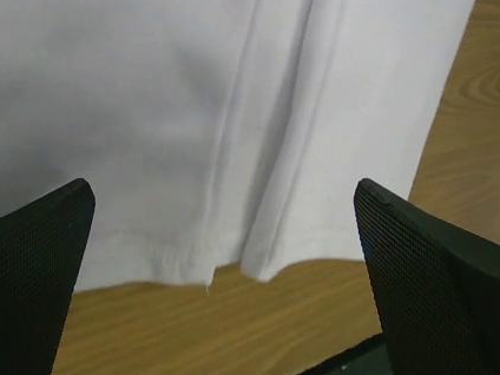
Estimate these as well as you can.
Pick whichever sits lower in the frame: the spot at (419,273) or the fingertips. the spot at (419,273)
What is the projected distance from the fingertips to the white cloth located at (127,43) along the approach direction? 4 cm
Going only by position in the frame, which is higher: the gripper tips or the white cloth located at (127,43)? the white cloth located at (127,43)
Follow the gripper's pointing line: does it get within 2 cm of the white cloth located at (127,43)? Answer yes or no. no
